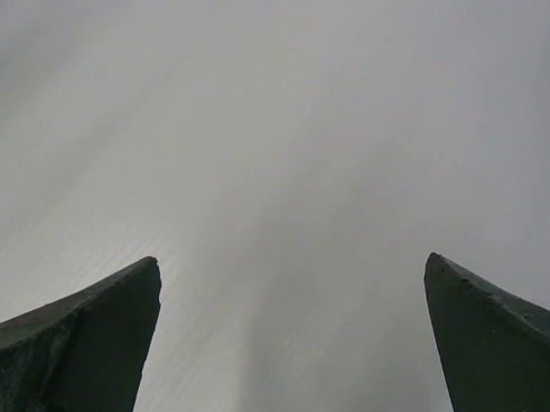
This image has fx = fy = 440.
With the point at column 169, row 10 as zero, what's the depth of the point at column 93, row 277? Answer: Just about -3.0 in.
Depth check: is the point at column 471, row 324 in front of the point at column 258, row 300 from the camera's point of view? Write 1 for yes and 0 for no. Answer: 1
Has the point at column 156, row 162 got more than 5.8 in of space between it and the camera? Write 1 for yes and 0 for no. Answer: 1
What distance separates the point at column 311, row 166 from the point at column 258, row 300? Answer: Just about 3.3 in.
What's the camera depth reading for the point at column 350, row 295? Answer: Its depth is about 8.9 in.
